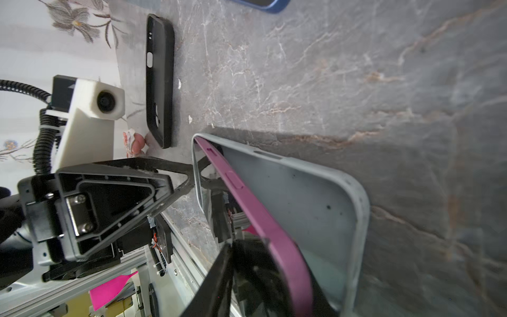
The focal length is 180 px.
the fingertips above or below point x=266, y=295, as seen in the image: above
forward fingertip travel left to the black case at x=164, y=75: 162 mm
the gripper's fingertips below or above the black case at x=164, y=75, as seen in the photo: below
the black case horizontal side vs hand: left
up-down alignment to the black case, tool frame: up 69 mm
